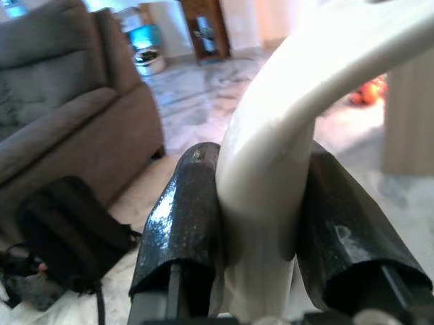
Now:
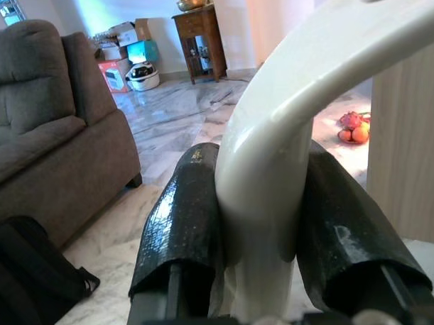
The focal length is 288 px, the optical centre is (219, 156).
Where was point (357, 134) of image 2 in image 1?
[367, 95]
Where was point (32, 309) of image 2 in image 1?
[92, 255]
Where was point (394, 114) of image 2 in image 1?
[411, 59]
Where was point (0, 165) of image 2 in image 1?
[52, 129]
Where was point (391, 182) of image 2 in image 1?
[407, 124]
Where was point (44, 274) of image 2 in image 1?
[98, 225]
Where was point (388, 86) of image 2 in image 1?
hidden
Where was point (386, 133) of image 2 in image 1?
[404, 77]
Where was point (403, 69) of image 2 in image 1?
hidden
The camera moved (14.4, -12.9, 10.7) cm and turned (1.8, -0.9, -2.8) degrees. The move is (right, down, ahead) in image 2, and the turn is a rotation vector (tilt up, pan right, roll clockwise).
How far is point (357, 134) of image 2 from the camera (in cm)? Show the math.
In image 1: (367, 95)
Lens distortion: small
With the camera's turn undone = (367, 95) rotated by (-1.8, 0.9, 2.8) degrees = (374, 111)
Shift in y = 111 - 134 = -23 px
Pixels from centre = 111 - 156 = -45 px
Depth = (focal length × move down - pixels from centre × move ahead) / shift = (288 × (-12.9) - (-45) × 10.7) / (-23) = (-3715.2 - (-481.5)) / (-23) = -3233.7 / (-23) = 140.6 cm
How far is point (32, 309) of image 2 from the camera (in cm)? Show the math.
In image 1: (92, 255)
Lens distortion: small
With the camera's turn undone = (92, 255) rotated by (-1.8, 0.9, 2.8) degrees = (91, 258)
Shift in x = 91 - 32 = 59 px
Pixels from centre = 91 - 219 = -128 px
Depth = (focal length × move right - pixels from centre × move ahead) / shift = (288 × 14.4 - (-128) × 10.7) / 59 = (4147.2 - (-1369.6)) / 59 = 5516.8 / 59 = 93.5 cm
